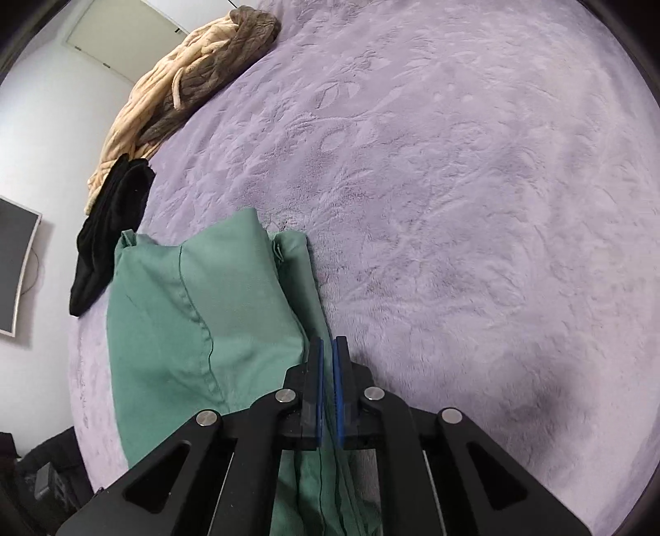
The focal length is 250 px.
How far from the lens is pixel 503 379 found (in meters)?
0.10

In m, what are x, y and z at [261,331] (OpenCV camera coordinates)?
(-0.034, 0.029, 0.138)

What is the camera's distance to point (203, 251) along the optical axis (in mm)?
148

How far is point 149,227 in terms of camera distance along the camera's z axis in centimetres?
30.9

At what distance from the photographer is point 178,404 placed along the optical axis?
148 mm

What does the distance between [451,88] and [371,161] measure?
0.351ft

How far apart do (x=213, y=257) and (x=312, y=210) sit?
0.240 feet

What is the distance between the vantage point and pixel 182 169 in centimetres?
30.5

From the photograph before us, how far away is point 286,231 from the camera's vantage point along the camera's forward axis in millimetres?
162

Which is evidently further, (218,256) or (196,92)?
(196,92)

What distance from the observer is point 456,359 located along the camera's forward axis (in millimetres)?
109

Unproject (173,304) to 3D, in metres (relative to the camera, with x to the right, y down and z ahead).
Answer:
(-0.108, 0.018, 0.160)

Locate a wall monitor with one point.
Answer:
[12, 264]

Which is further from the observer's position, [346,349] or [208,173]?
[208,173]

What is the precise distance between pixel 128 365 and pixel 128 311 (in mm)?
49

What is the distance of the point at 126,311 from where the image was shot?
7.02 inches

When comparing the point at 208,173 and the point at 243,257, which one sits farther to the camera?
the point at 208,173

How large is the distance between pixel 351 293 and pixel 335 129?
14.1cm
